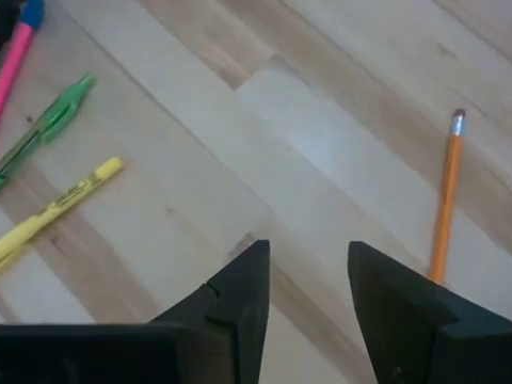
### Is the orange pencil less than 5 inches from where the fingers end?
No.

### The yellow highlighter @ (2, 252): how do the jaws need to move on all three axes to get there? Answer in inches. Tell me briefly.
That's 7.6 inches left, 2.4 inches down and 4.1 inches forward.

